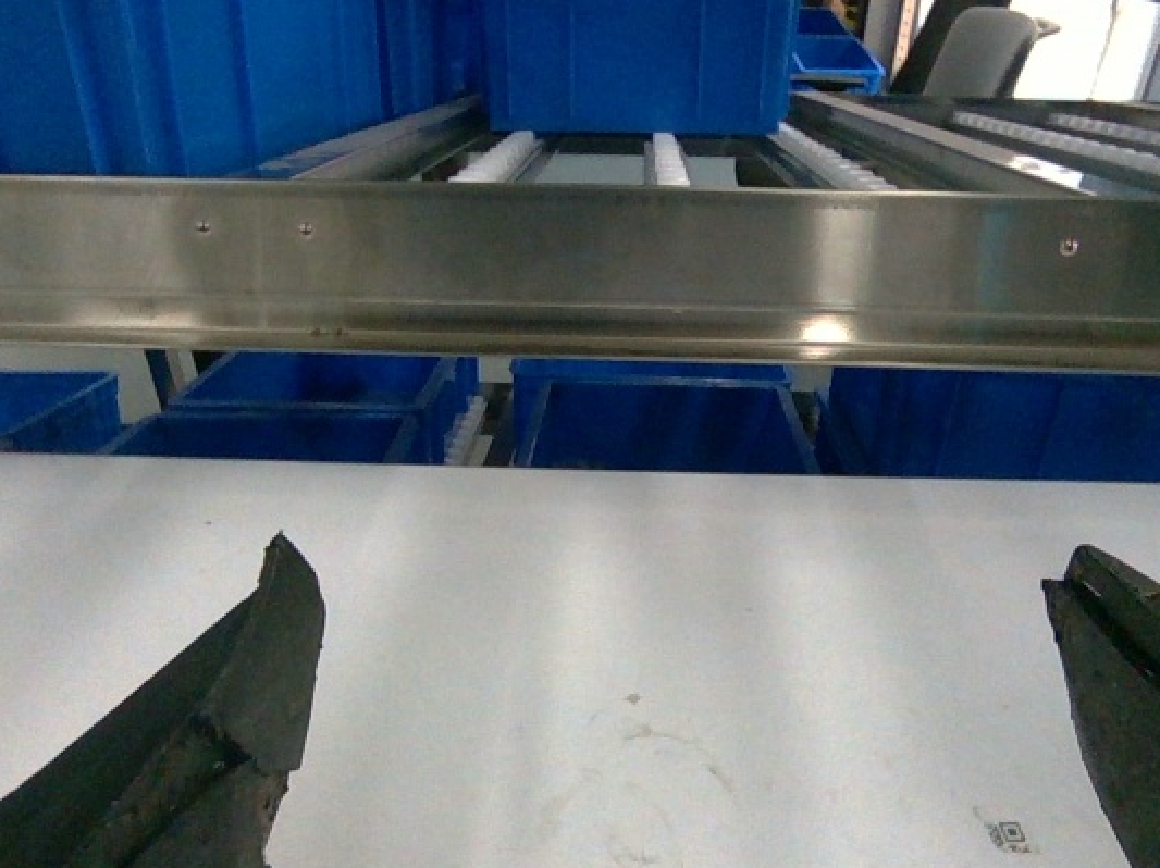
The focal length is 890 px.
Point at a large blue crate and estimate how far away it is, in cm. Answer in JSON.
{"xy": [688, 46], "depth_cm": 89.1}
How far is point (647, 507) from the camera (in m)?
0.535
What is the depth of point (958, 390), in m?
0.824
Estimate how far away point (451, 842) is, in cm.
34.2
